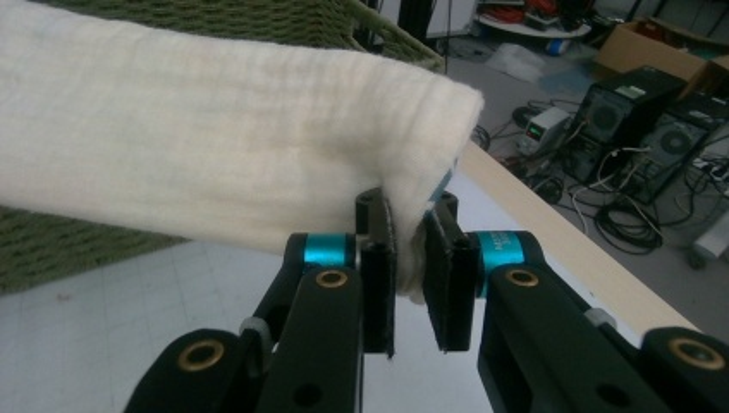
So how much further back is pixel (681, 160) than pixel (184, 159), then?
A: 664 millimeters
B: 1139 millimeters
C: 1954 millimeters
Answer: B
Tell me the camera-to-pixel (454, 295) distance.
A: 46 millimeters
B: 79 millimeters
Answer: B
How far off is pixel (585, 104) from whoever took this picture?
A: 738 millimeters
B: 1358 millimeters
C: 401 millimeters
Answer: B
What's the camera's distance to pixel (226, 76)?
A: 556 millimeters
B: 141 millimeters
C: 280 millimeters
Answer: B
